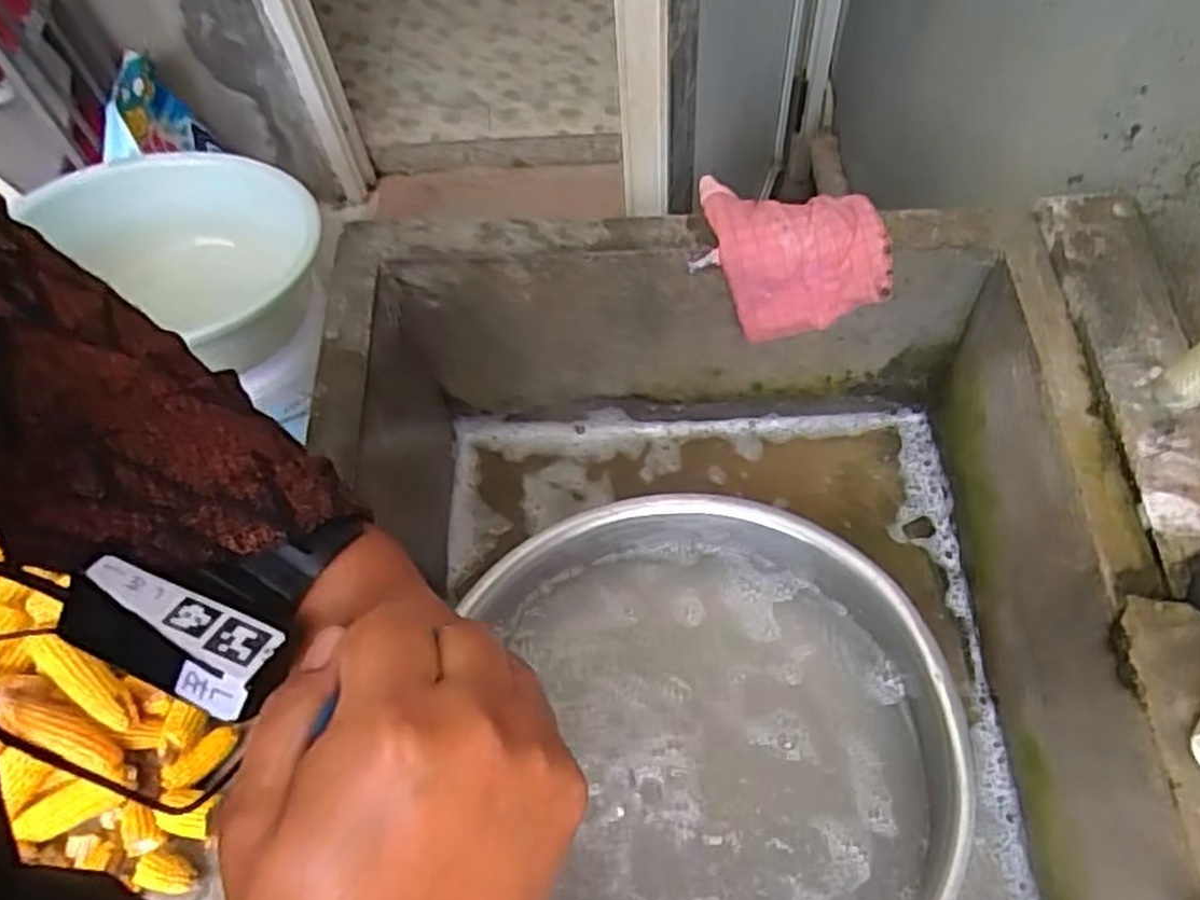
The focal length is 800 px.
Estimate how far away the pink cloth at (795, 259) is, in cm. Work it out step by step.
Edge pixels: (709, 258), (892, 258)
True span ≈ 14.0 cm
Apparent span = 892 − 709 = 183 px
Distance = focal length × true span / apparent span = 800 × 14.0 / 183 = 61.2 cm
